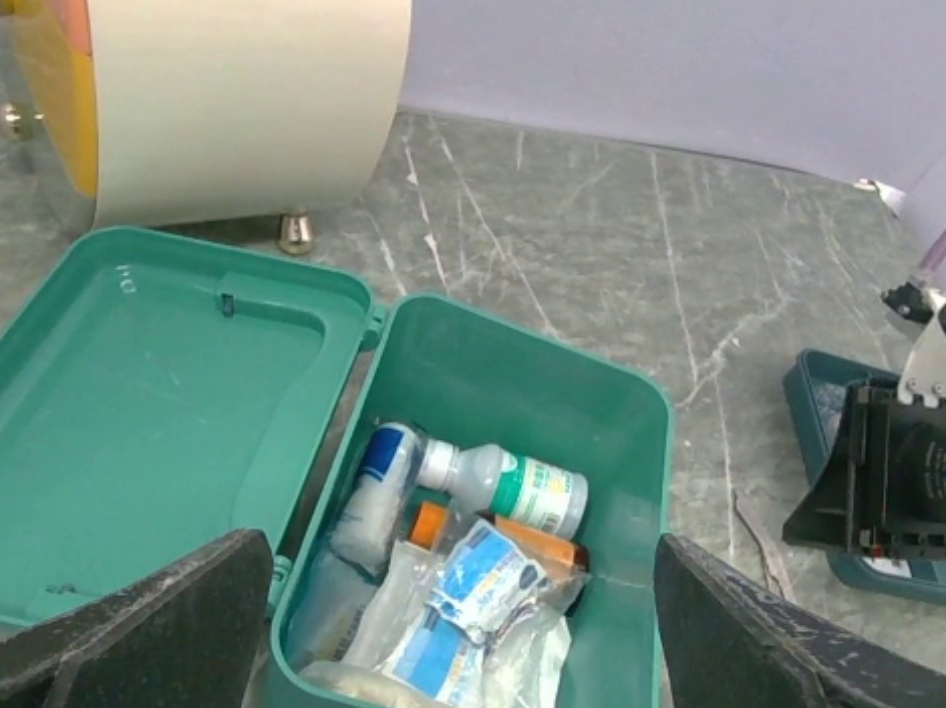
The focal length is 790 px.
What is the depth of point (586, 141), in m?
0.774
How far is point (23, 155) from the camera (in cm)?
52.4
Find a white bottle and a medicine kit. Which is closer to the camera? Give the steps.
White bottle: at (526, 489), depth ≈ 45.7 cm
Medicine kit: at (145, 417), depth ≈ 36.1 cm
Compare the depths: 36.1 < 45.7
Answer: medicine kit
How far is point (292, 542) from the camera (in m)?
0.375
